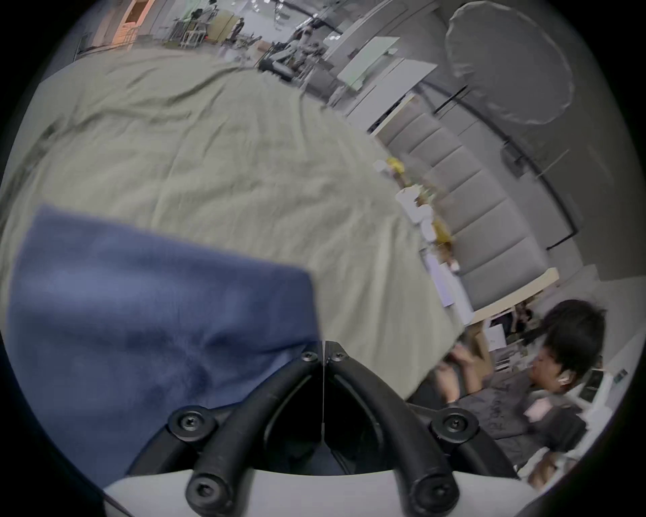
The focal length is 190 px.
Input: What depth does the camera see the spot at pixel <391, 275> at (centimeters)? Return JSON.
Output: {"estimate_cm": 28.8}
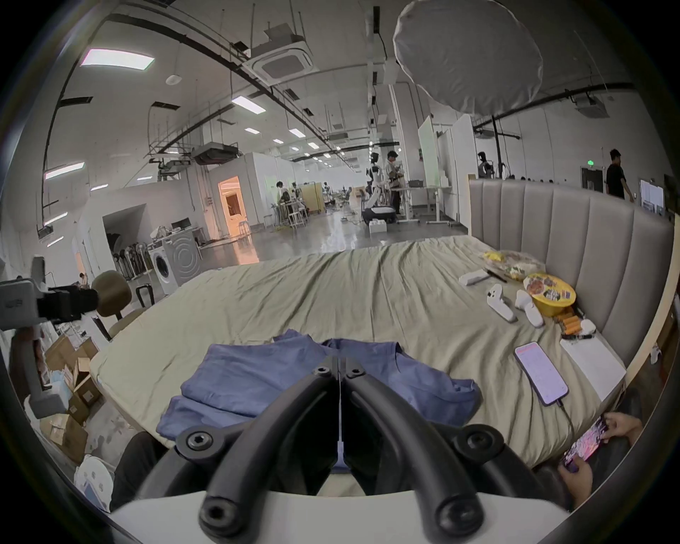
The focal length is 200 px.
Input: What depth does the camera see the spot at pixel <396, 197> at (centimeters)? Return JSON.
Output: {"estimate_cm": 411.0}
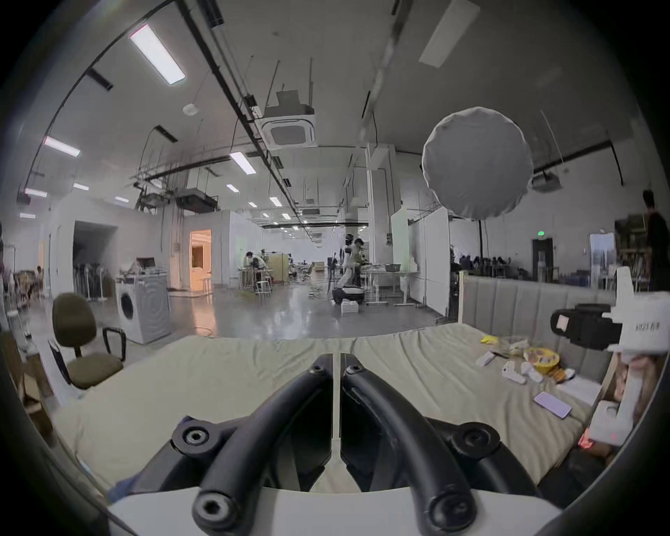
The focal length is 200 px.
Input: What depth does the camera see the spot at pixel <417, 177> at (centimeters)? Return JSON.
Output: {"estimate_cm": 669.3}
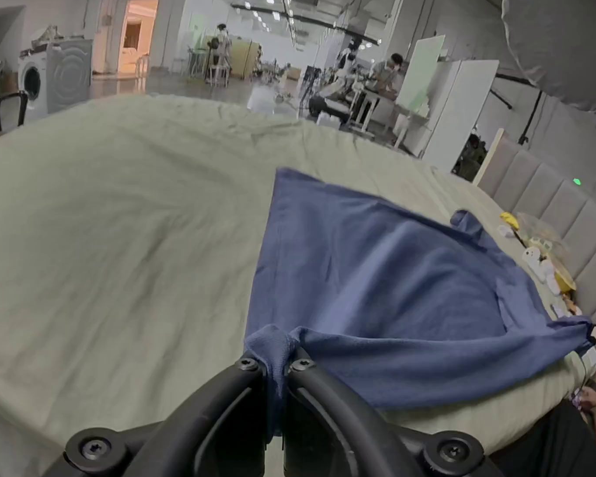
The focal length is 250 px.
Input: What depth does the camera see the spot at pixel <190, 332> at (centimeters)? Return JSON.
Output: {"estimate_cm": 18.2}
